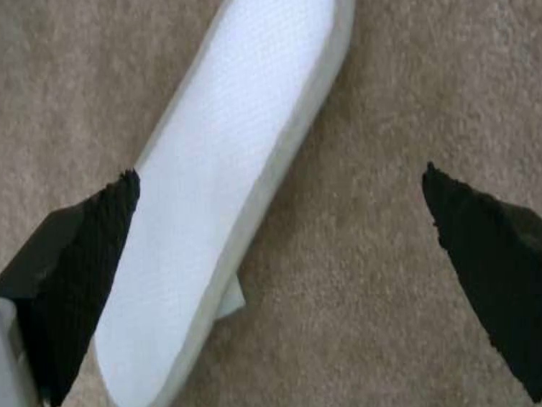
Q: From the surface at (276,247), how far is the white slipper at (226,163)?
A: Somewhere around 5.3 cm.
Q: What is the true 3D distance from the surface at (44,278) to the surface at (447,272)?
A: 19.0 cm
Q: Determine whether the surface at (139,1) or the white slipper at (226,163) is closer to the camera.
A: Should be the white slipper at (226,163).
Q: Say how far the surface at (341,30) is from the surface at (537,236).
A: About 13.0 cm, straight-line.
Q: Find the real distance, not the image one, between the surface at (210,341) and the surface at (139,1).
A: Around 19.3 cm.
